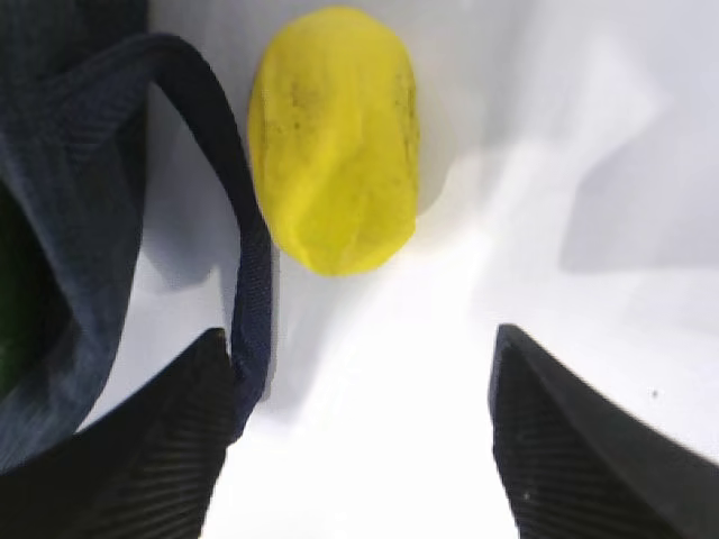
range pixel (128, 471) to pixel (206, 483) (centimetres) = 3.6
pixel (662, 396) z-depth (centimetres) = 17.2
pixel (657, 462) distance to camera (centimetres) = 7.1
